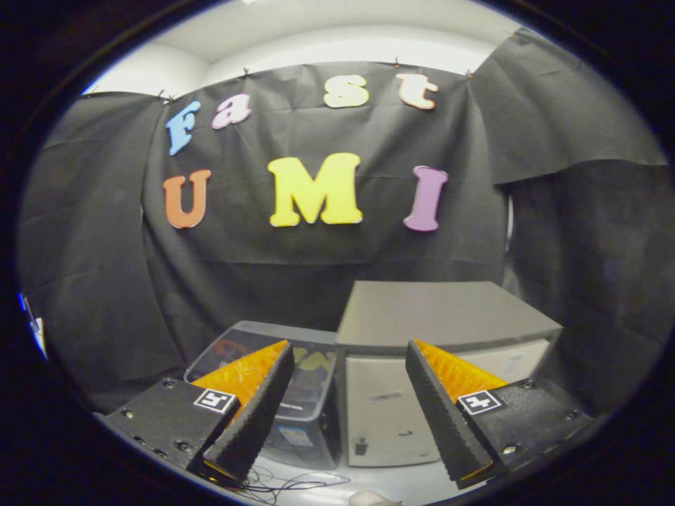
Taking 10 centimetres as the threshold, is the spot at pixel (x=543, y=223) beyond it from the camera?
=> yes
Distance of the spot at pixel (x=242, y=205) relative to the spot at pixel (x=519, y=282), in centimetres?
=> 71.7 centimetres
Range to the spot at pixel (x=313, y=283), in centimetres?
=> 51.1 centimetres
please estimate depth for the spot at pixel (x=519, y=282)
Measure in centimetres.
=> 42.8 centimetres
